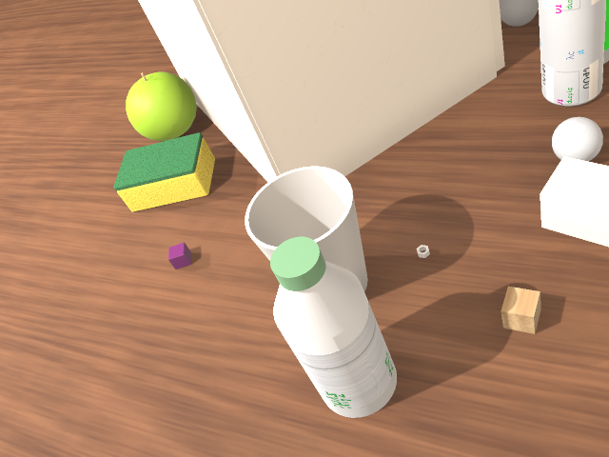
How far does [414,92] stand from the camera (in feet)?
1.94

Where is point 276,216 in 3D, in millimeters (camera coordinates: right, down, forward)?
(-23, -10, 492)

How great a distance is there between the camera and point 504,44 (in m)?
0.67

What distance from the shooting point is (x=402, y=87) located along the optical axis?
580 millimetres

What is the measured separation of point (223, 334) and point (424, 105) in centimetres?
29.9

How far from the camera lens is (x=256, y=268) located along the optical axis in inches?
22.11

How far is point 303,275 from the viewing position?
33.9cm

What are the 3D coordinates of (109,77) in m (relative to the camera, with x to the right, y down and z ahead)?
(-0.293, -0.227, 0.915)

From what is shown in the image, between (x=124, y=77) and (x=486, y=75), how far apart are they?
534mm

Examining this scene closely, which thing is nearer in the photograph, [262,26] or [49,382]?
[262,26]

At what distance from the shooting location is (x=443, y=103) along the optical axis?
24.35 inches

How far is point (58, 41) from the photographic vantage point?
1071 mm

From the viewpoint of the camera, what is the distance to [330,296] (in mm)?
356

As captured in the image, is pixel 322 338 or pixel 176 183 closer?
pixel 322 338

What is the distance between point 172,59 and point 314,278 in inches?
19.04

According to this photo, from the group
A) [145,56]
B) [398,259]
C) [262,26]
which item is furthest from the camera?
[145,56]

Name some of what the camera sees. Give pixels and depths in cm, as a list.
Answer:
- block (521, 309): 42.5 cm
- ball (578, 139): 49.7 cm
- sponge (166, 172): 63.5 cm
- cup (309, 215): 50.6 cm

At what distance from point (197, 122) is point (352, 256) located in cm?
37.4
